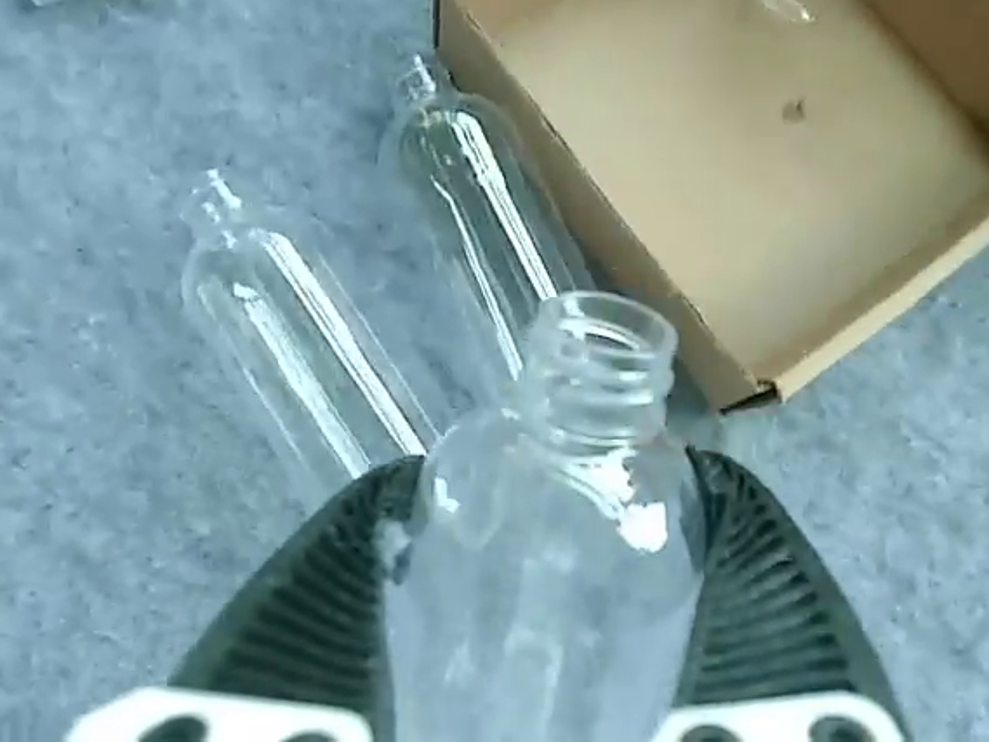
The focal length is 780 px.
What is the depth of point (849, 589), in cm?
22.8
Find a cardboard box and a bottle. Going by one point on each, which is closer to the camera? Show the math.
Cardboard box: pixel (770, 178), depth ≈ 26.3 cm
Bottle: pixel (600, 497), depth ≈ 11.6 cm
Comparison: 11.6 < 26.3
Answer: bottle
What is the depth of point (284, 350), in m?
0.219
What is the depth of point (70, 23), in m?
0.236
